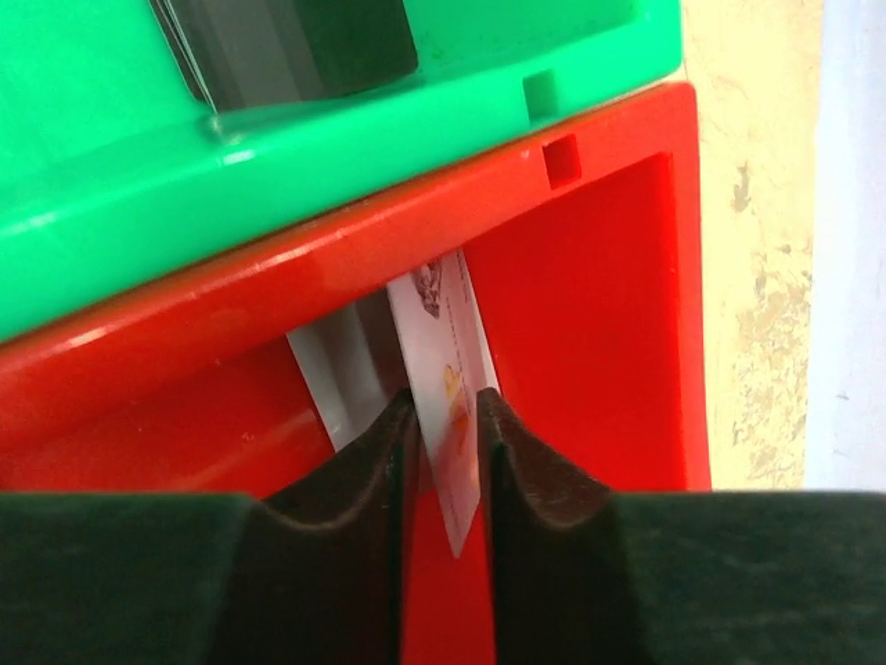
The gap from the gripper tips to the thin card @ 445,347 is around 17 millimeters.
